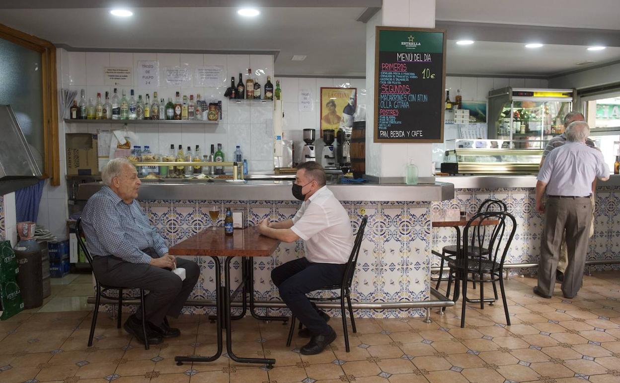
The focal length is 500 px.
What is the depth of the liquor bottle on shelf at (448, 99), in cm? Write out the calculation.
Edge pixels: (448, 89), (448, 109)
True span ≈ 33.1 cm
Apparent span = 109 - 89 = 20 px
Distance from the camera = focal length * true span / apparent span = 500 * 33.1 / 20 = 827.5 cm
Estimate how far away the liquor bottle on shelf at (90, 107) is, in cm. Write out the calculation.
Edge pixels: (90, 97), (90, 119)
True span ≈ 26.6 cm
Apparent span = 119 - 97 = 22 px
Distance from the camera = focal length * true span / apparent span = 500 * 26.6 / 22 = 604.5 cm
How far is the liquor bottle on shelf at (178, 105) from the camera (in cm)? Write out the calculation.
Edge pixels: (178, 91), (177, 120)
True span ≈ 35.4 cm
Apparent span = sqrt((178 - 177)^2 + (120 - 91)^2) = 29 px
Distance from the camera = focal length * true span / apparent span = 500 * 35.4 / 29 = 610.3 cm
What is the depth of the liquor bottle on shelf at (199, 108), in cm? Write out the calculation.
Edge pixels: (198, 93), (198, 120)
True span ≈ 32.9 cm
Apparent span = 120 - 93 = 27 px
Distance from the camera = focal length * true span / apparent span = 500 * 32.9 / 27 = 609.3 cm
